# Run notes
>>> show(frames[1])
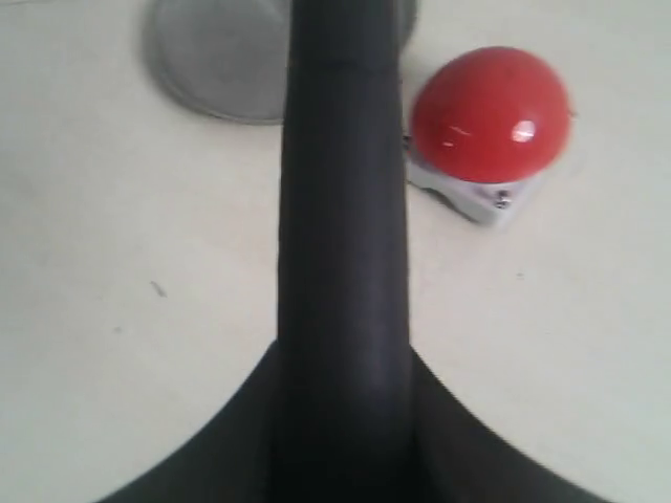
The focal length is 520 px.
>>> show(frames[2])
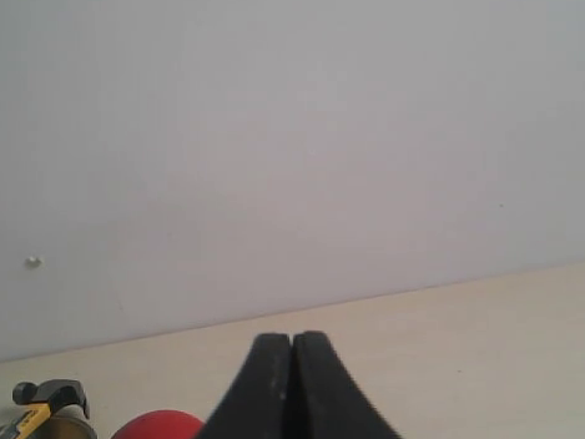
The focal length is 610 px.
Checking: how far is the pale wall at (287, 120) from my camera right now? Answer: 622 mm
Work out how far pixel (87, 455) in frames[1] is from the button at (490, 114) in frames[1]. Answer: 295 mm
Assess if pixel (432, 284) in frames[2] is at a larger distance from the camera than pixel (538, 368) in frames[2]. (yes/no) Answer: Yes
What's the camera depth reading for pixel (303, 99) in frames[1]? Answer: 78 mm
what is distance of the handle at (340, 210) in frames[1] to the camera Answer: 74 mm
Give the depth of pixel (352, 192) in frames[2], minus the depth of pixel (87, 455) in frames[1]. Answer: 350 mm
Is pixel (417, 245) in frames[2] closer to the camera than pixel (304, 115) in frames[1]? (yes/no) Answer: No
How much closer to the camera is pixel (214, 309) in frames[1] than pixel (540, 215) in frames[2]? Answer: 315 mm
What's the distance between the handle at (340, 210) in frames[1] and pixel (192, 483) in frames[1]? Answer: 40 mm
